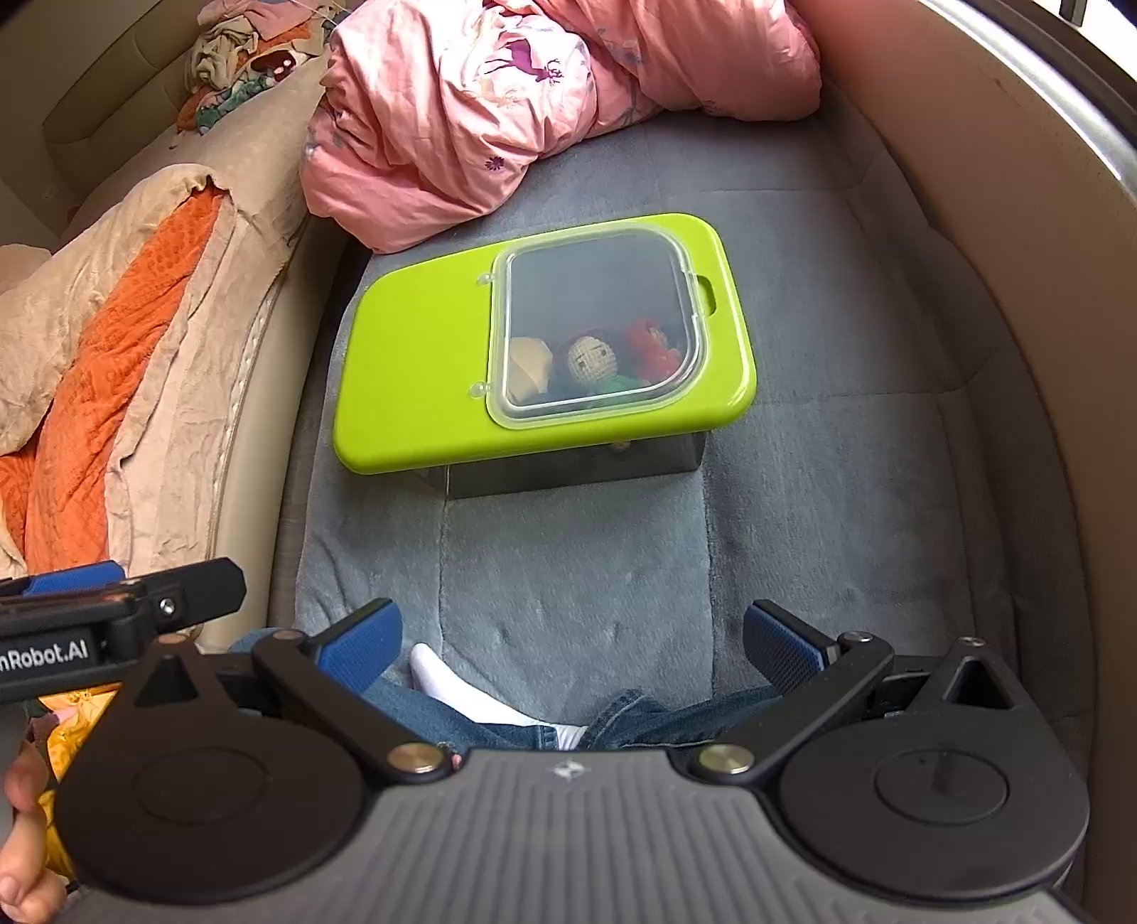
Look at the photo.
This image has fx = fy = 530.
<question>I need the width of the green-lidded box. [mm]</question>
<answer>253 mm</answer>
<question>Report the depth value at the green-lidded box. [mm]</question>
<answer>431 mm</answer>
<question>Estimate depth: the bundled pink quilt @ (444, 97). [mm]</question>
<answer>544 mm</answer>
